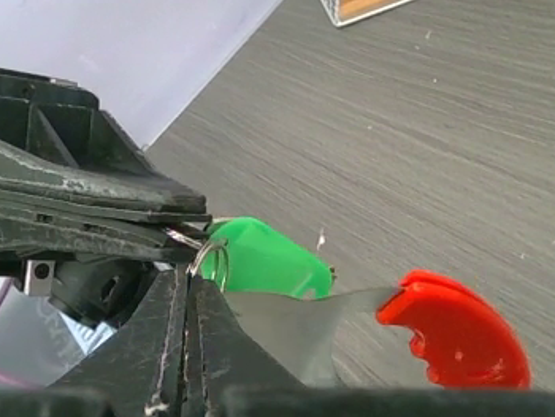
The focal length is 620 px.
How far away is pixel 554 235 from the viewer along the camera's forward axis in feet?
1.517

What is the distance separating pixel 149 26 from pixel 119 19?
0.141 feet

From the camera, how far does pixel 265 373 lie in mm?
88

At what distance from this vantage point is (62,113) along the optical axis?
0.657 ft

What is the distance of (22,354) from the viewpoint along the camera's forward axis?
67.4 centimetres

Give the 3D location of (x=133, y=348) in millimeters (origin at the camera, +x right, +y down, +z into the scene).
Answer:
(-22, 22, 95)

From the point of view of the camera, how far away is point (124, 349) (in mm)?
94

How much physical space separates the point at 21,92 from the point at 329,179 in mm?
424

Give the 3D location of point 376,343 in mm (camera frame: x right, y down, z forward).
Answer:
(73, 102, 480)

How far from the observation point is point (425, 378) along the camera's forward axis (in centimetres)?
44.7

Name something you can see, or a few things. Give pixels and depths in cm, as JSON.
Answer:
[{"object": "green key", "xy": [270, 257], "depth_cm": 16.7}]

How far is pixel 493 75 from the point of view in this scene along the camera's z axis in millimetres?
572

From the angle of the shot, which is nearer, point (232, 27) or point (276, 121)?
point (276, 121)

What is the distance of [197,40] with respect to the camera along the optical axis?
83.7 cm

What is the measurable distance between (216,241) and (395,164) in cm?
43.4

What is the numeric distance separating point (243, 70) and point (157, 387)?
0.721 m

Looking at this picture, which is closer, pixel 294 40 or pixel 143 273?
pixel 143 273

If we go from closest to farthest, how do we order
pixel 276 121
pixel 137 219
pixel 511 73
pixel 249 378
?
1. pixel 249 378
2. pixel 137 219
3. pixel 511 73
4. pixel 276 121
